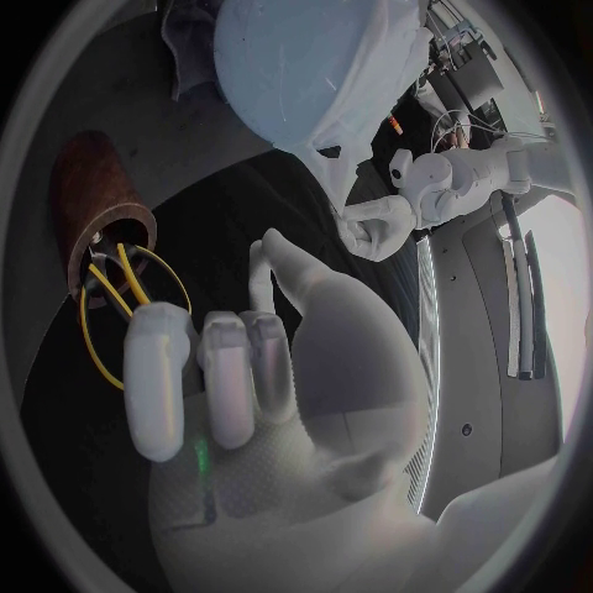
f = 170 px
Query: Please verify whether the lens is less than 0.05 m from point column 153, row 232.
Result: No.
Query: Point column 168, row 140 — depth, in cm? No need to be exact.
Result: 14 cm.
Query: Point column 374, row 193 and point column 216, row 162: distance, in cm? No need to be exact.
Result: 167 cm.
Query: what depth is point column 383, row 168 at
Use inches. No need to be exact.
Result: 69 in.
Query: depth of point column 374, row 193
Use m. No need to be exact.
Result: 1.45 m.
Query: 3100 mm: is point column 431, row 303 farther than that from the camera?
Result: No.
